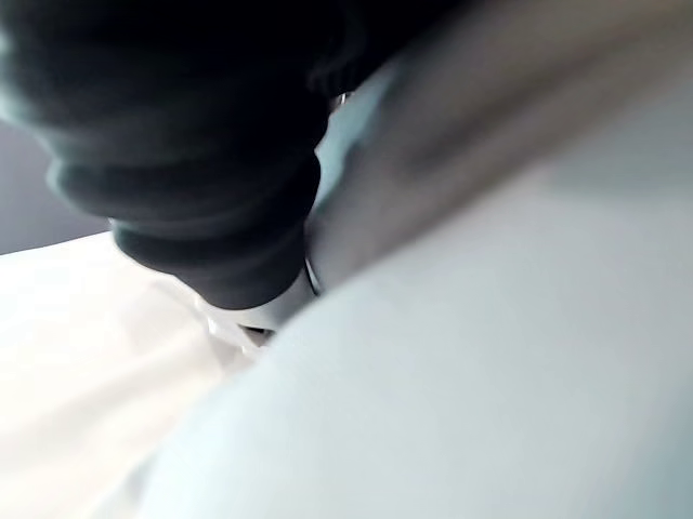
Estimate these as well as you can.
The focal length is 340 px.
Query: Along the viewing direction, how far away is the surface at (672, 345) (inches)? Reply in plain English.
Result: The depth of the surface at (672, 345) is 3.8 in.
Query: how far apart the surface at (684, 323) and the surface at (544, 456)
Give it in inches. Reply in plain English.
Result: The segment joining the surface at (684, 323) and the surface at (544, 456) has a length of 2.2 in.
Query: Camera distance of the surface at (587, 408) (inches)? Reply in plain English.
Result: Looking through the camera, the surface at (587, 408) is about 4.1 in away.
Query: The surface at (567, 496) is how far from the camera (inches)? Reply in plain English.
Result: Measured from the camera, the surface at (567, 496) is 4.0 in away.
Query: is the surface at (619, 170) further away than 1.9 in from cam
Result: yes
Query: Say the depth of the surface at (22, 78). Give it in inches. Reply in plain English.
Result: The z-distance from the camera to the surface at (22, 78) is 3.7 in.
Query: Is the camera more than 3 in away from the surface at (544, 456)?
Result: yes
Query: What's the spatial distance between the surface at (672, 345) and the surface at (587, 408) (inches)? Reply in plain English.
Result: As the crow flies, the surface at (672, 345) to the surface at (587, 408) is 1.1 in.
